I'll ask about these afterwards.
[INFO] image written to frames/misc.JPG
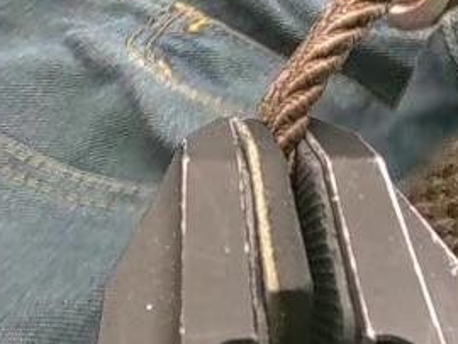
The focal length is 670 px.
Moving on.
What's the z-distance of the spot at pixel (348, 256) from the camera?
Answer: 6.5 cm.
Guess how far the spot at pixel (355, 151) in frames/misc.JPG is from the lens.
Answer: 7.7 cm.
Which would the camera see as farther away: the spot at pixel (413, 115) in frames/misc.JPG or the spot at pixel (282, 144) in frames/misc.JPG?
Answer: The spot at pixel (413, 115) in frames/misc.JPG.
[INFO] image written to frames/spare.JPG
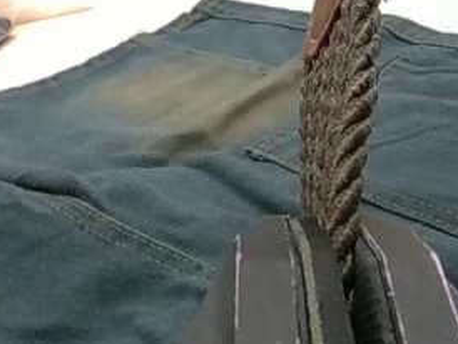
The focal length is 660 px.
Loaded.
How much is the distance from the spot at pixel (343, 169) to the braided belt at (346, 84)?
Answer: 1.2 cm.
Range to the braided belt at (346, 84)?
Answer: 8.5 cm.
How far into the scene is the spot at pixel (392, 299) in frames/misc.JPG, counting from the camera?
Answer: 6.1 cm.
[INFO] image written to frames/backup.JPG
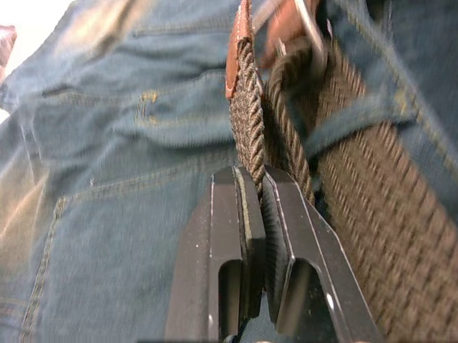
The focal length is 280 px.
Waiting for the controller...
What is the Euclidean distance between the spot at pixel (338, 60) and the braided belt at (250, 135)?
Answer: 5.9 cm.
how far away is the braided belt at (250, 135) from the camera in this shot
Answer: 8.9 cm.
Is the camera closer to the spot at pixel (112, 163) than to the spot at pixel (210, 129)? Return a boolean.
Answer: False
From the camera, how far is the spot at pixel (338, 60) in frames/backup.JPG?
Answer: 11.7 cm.
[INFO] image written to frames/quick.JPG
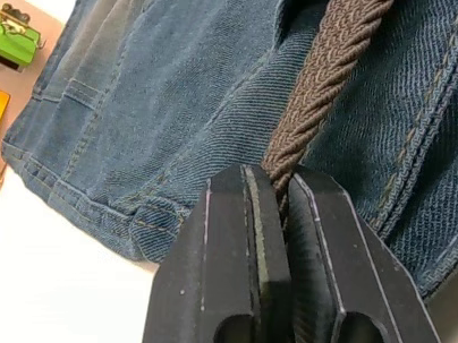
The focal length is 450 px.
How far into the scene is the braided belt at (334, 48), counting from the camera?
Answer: 9.1 cm.
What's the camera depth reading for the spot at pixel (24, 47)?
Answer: 54.4 cm.
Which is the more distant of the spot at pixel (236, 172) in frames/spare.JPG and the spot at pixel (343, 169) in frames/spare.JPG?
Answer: The spot at pixel (236, 172) in frames/spare.JPG.
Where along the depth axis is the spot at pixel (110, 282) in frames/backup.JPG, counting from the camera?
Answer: 16.3 cm.
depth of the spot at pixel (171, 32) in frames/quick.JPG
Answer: 22.4 cm.
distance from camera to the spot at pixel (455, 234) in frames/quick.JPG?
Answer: 8.3 cm.
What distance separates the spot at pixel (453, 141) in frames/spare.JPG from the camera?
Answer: 30.1 cm.
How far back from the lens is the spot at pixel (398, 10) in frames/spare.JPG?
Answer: 47.7 cm.
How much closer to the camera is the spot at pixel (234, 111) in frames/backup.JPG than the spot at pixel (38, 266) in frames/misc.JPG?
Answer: 4.7 cm.
